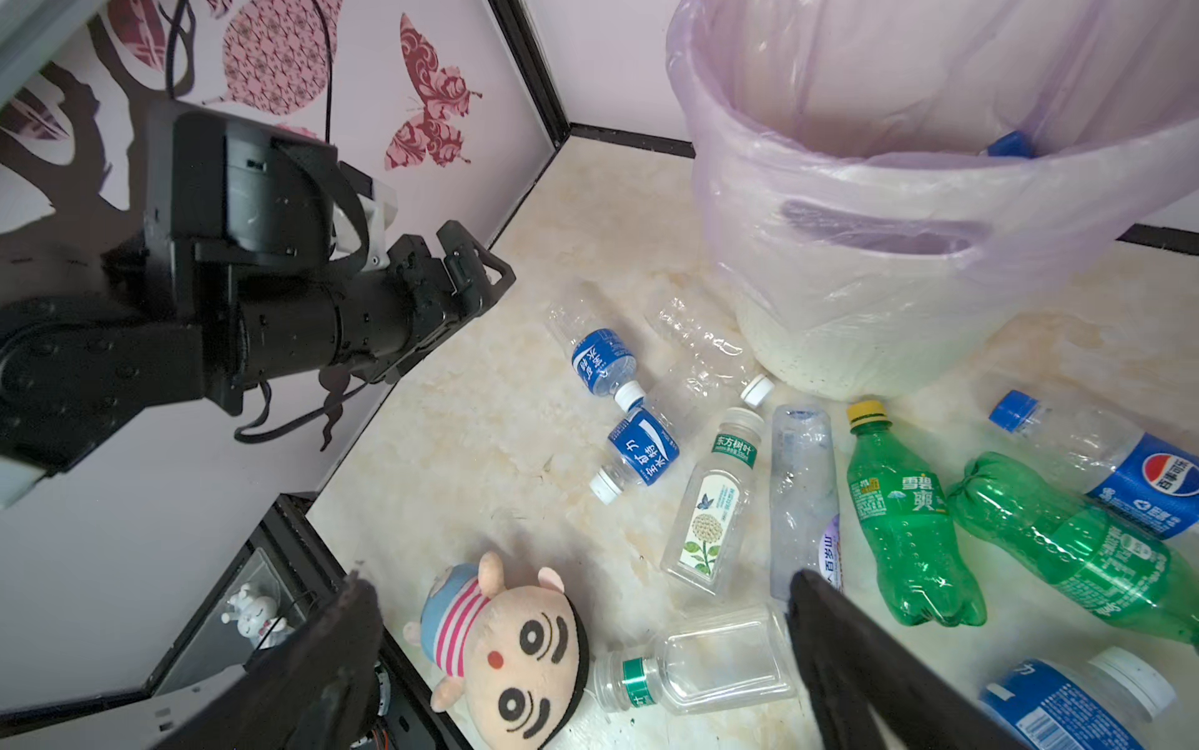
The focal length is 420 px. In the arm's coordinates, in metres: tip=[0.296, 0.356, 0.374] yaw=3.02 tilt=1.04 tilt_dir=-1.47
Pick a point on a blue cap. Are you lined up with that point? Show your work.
Blue cap: pixel (1013, 145)
Going straight down, the gripper lands at: (708, 611)
Error right in the image ≈ 0.280 m
Error up in the image ≈ 0.282 m
Image right, in the arm's axes = (cos(yaw), sin(yaw)) = (cos(3.02), sin(3.02)) = (-0.993, 0.121)
Image up, in the arm's axes = (-sin(yaw), cos(yaw)) = (-0.121, -0.993)
Move = error right × image right + error up × image up = 0.280 × (-0.993, 0.121) + 0.282 × (-0.121, -0.993) = (-0.312, -0.246) m
New position = tip + move = (0.296, 0.356) + (-0.312, -0.246) = (-0.016, 0.110) m
Distance to move = √((-0.312)² + (-0.246)²) = 0.397 m
Lined up (within 0.02 m)? 0.397 ≥ 0.02, so no
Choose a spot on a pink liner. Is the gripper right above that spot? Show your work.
Pink liner: pixel (875, 214)
Going straight down, the gripper lands at: (708, 611)
Error right in the image ≈ 0.118 m
Error up in the image ≈ 0.141 m
Image right, in the arm's axes = (cos(yaw), sin(yaw)) = (cos(3.02), sin(3.02)) = (-0.993, 0.121)
Image up, in the arm's axes = (-sin(yaw), cos(yaw)) = (-0.121, -0.993)
Move = error right × image right + error up × image up = 0.118 × (-0.993, 0.121) + 0.141 × (-0.121, -0.993) = (-0.134, -0.126) m
New position = tip + move = (0.296, 0.356) + (-0.134, -0.126) = (0.162, 0.230) m
Distance to move = √((-0.134)² + (-0.126)²) = 0.184 m
Lined up (within 0.02 m)? 0.184 ≥ 0.02, so no
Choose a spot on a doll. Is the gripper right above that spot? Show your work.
Doll: pixel (513, 648)
Going straight down, the gripper lands at: (708, 611)
Error right in the image ≈ -0.155 m
Error up in the image ≈ -0.022 m
Image right, in the arm's axes = (cos(yaw), sin(yaw)) = (cos(3.02), sin(3.02)) = (-0.993, 0.121)
Image up, in the arm's axes = (-sin(yaw), cos(yaw)) = (-0.121, -0.993)
Move = error right × image right + error up × image up = -0.155 × (-0.993, 0.121) + (-0.022) × (-0.121, -0.993) = (0.157, 0.003) m
New position = tip + move = (0.296, 0.356) + (0.157, 0.003) = (0.453, 0.359) m
Distance to move = √(0.157² + 0.003²) = 0.157 m
Lined up (within 0.02 m)? 0.157 ≥ 0.02, so no
